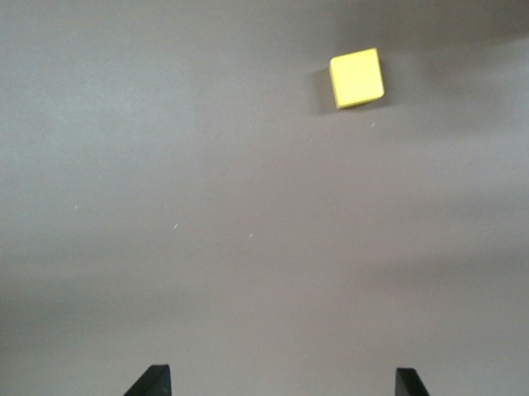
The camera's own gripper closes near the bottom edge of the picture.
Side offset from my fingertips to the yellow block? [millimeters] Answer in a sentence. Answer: Relative to the jaws, the side-to-side position of the yellow block is 58 millimeters right.
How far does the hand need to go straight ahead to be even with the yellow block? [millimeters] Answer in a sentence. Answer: Ignoring sideways offset, the yellow block is ahead of the fingertips along the approach axis by 265 millimeters.
